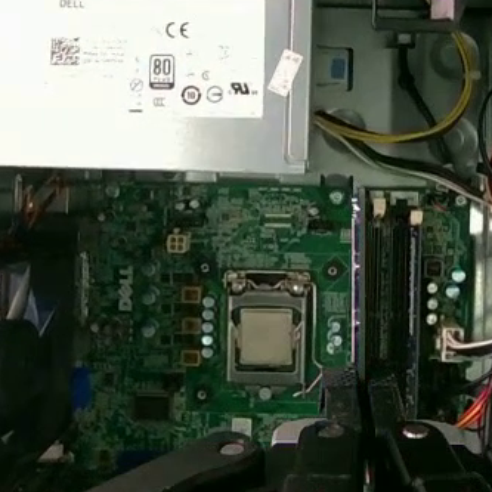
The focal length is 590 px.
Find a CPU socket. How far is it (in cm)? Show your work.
Pixel: (266, 309)
Endpoints: (268, 272), (268, 386)
Apparent size = 386 - 272 = 114 px
True size ≈ 6.5 cm
Distance = focal length · true size / apparent size = 590 · 6.5 / 114 = 33.6 cm
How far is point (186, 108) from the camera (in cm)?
20.3
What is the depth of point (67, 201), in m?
0.318
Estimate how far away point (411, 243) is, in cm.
33.1
